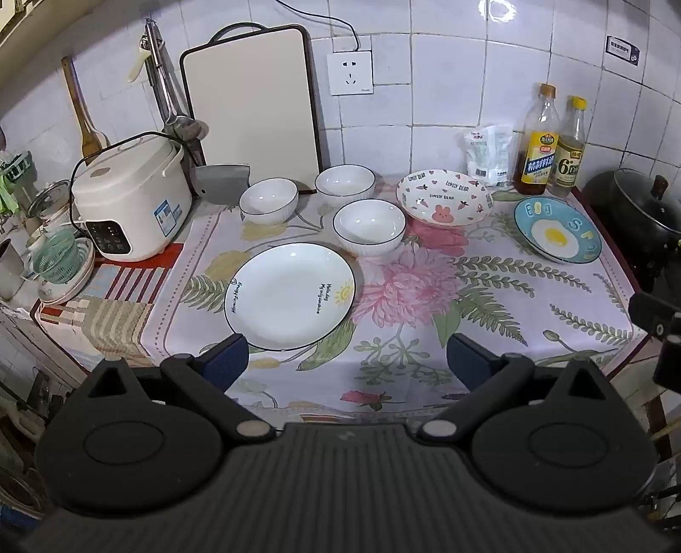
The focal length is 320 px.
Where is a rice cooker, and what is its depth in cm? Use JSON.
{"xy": [131, 196], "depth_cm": 48.0}
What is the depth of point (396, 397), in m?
0.476
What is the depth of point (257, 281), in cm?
51.2
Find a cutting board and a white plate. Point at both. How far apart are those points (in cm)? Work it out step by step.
Cutting board: at (247, 85), depth ≈ 54.3 cm
White plate: at (294, 292), depth ≈ 50.3 cm
Gap in the image plane ≈ 41.9 cm
Depth gap = 54.3 - 50.3 = 4.0 cm
Straight-line distance = sqrt(gap in the image plane^2 + depth gap^2) = sqrt(41.9^2 + 4.0^2) = 42.1 cm
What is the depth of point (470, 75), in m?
0.521
